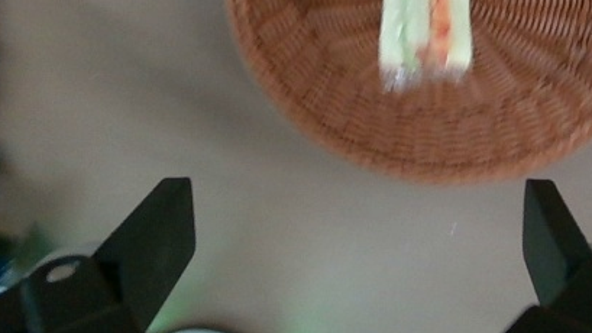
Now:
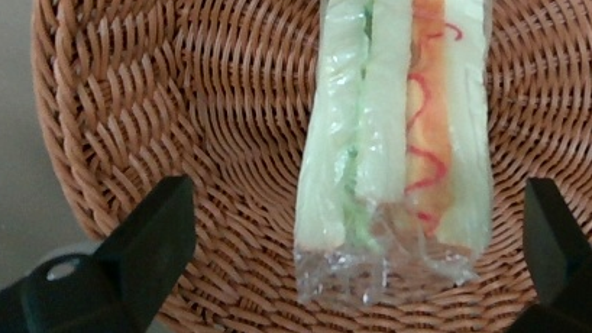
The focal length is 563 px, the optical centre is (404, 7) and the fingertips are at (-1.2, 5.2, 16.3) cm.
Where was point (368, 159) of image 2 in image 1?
[412, 23]
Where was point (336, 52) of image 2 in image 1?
out of view
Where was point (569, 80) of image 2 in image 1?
out of view
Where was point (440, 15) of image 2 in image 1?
out of view
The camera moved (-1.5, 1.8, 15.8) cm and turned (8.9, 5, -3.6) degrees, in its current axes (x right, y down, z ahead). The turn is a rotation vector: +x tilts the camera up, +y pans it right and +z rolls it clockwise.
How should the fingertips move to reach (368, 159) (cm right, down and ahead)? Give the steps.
Same point in image 1: (412, 23)
Lens distortion: too large to triangulate
Estimated depth ≈ 13.9 cm
Right of the camera = (x − centre x) × depth / focal length = (368 − 404) × 13.9 / 563 = -0.9 cm
Down from the camera = (y − centre y) × depth / focal length = (159 − 7) × 13.9 / 563 = 3.8 cm
Offset = (right, down, depth) − fingertips = (-0.9, 3.8, 13.9) − (-1.2, 5.2, 16.3) = (0.3, -1.4, -2.4) cm
If I closed now, would that point be between the fingertips? no
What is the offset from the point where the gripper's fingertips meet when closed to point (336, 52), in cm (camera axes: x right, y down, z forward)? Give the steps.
Same point in image 1: out of view, so can't triangulate
Estimated depth ≈ 16.0 cm
Right of the camera = (x − centre x) × depth / focal length = (336 − 404) × 16.0 / 563 = -1.9 cm
Down from the camera = (y − centre y) × depth / focal length = (52 − 7) × 16.0 / 563 = 1.3 cm
Offset = (right, down, depth) − fingertips = (-1.9, 1.3, 16.0) − (-1.2, 5.2, 16.3) = (-0.7, -3.9, -0.3) cm
If I closed now, would that point be between the fingertips? no
